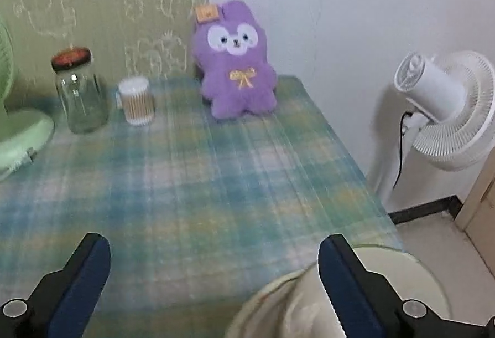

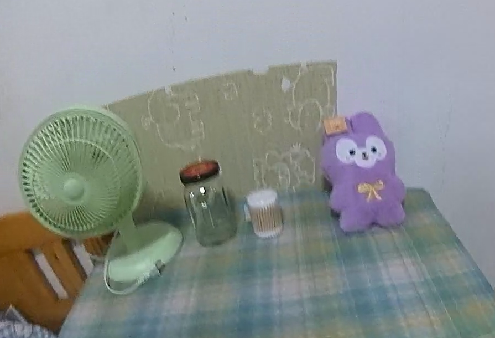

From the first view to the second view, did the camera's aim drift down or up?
up
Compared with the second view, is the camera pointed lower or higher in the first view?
lower
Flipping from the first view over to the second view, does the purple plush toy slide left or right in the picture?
right
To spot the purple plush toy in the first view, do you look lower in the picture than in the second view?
no
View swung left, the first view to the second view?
yes
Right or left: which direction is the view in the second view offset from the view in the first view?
left
